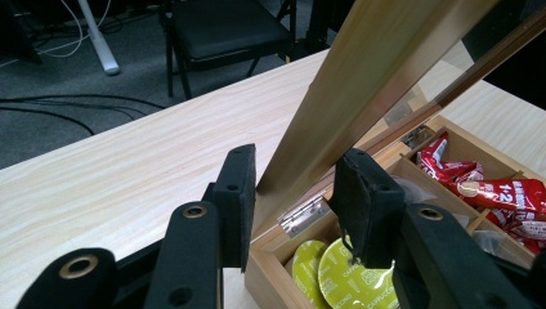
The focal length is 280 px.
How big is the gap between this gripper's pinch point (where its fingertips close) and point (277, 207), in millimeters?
19

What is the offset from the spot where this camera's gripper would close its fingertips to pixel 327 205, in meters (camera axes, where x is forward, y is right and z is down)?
(0.082, 0.028, 0.029)

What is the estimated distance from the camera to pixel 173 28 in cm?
83.8

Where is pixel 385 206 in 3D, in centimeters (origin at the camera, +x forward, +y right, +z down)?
(7.4, 3.0, 1.4)

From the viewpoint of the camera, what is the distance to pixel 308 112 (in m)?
0.076

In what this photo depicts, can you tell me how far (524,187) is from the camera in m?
0.194

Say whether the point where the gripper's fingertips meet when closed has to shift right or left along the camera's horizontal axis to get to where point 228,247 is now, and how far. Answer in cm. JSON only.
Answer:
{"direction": "left", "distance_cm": 2.3}

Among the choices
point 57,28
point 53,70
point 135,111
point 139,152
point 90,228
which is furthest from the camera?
point 57,28

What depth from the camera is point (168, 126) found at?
0.339 metres

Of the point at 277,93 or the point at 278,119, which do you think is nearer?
the point at 278,119

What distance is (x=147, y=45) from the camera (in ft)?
5.440

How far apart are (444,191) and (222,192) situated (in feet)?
0.650

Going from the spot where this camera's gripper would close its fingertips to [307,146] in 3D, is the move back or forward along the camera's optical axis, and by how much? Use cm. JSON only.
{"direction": "back", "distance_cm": 3.1}

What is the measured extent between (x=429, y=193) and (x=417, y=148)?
0.044m

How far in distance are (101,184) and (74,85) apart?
4.607ft

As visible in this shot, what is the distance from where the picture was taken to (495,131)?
375 millimetres

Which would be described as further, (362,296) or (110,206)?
(110,206)

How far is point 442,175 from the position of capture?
219 millimetres

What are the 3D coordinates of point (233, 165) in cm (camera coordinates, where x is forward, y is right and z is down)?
(8.8, -1.2, 0.4)

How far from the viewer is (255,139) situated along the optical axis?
0.335 m

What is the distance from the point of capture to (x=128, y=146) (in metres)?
0.314

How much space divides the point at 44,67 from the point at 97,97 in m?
0.417

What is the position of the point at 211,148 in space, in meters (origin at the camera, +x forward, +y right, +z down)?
(0.320, -0.069, -0.006)

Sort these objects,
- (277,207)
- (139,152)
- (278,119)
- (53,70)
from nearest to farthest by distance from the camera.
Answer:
(277,207) → (139,152) → (278,119) → (53,70)

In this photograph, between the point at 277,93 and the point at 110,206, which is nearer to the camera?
the point at 110,206

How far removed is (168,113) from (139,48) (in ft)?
5.051

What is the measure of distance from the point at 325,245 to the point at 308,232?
2.8 centimetres
